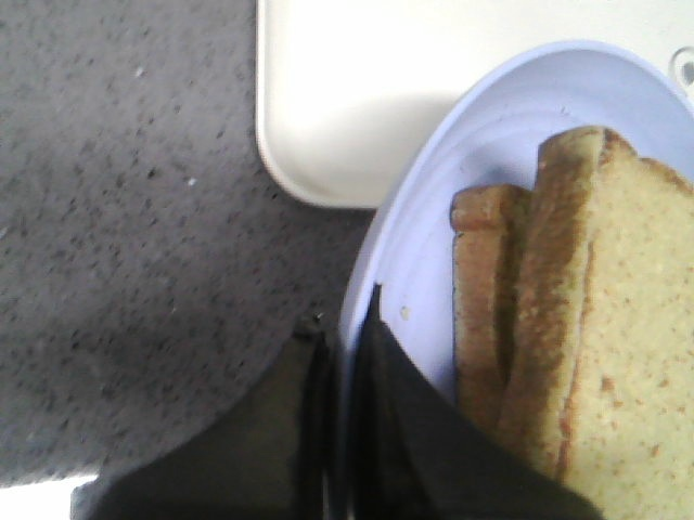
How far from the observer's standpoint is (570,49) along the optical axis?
0.497ft

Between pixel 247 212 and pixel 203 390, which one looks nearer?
pixel 203 390

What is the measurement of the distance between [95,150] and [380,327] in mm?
164

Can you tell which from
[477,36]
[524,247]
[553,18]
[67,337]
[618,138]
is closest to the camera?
[618,138]

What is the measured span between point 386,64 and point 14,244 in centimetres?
18.4

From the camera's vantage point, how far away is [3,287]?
7.83 inches

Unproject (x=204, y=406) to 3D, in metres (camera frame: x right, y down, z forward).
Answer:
(-0.057, 0.068, 0.212)

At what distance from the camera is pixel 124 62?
0.753ft

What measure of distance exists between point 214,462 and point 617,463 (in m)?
0.118

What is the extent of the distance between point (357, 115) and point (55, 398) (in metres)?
0.174

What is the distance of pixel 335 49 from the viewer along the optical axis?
26.3 cm

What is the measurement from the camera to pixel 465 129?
170mm

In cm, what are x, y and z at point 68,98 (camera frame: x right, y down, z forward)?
(-11.4, -5.7, 22.0)

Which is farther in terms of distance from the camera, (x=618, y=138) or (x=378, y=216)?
(x=618, y=138)

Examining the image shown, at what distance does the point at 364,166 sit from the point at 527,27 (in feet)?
0.449

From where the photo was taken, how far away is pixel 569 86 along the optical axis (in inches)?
6.84

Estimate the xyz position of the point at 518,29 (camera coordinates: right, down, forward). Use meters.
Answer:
(0.097, -0.117, 0.303)

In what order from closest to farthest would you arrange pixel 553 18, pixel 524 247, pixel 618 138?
1. pixel 618 138
2. pixel 524 247
3. pixel 553 18

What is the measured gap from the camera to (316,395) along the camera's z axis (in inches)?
3.89

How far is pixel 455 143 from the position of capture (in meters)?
0.171

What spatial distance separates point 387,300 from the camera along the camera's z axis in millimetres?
159

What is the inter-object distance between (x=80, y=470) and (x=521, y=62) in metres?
0.202
